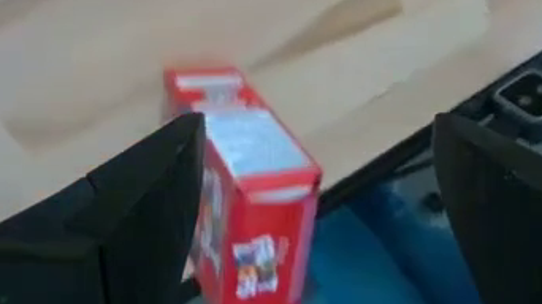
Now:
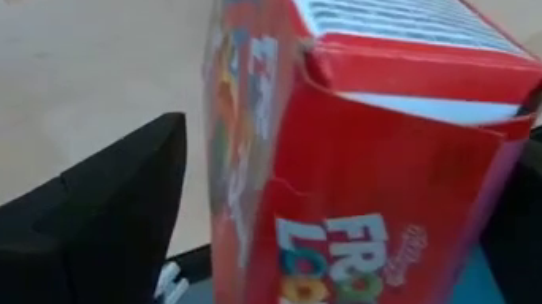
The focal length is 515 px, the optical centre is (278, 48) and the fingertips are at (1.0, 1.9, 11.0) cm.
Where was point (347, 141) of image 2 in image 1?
[258, 216]
